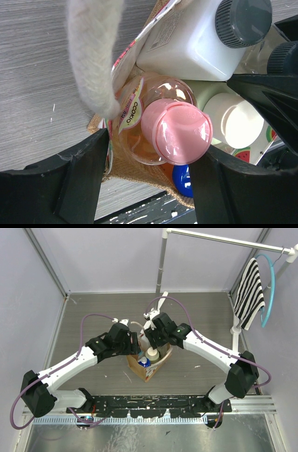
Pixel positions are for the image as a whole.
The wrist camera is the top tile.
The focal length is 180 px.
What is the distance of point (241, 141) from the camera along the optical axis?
0.542 feet

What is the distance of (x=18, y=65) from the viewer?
8.71 inches

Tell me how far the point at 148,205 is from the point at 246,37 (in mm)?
318

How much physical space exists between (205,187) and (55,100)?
223mm

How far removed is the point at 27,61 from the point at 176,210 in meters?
0.36

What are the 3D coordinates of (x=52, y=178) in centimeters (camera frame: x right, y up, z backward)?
(-3.4, -2.3, -6.3)

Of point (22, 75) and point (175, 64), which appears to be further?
point (22, 75)

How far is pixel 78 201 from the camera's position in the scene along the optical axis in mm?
87

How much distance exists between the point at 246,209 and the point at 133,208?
1.003ft

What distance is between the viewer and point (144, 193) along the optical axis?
1.077 ft

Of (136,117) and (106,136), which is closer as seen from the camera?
(136,117)

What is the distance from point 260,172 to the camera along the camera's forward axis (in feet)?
0.21

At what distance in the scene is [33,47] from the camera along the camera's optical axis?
22.3 centimetres

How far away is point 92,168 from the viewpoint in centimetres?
10.8

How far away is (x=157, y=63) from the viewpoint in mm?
167

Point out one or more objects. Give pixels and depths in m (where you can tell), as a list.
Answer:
- blue cap [179,180]: 0.179 m
- cream handle [93,56]
- cream bottle [237,121]: 0.159 m
- peach-orange bottle [137,104]: 0.116 m

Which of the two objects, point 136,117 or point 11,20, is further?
point 11,20

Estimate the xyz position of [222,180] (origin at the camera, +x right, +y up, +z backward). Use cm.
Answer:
(3.0, -2.8, -7.4)
